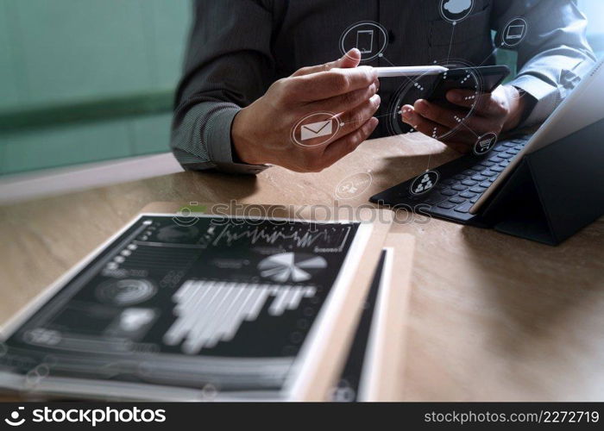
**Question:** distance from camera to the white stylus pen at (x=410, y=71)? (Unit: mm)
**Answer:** 1102 millimeters.

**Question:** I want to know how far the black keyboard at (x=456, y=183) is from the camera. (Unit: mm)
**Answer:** 1185 millimeters.

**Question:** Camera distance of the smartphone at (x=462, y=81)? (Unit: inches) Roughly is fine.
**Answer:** 46 inches.

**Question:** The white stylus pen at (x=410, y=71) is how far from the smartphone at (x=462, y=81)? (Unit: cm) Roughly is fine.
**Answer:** 10 centimeters.

